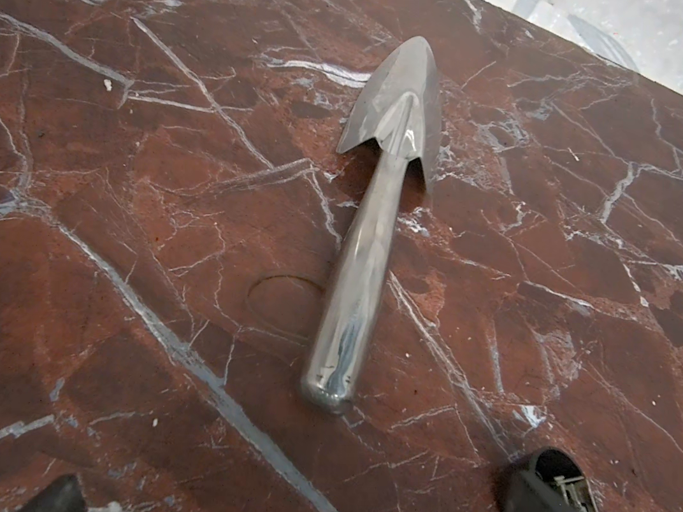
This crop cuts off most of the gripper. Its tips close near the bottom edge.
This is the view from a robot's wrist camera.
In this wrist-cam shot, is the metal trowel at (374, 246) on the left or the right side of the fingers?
right
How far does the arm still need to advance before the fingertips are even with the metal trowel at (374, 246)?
0.117 meters
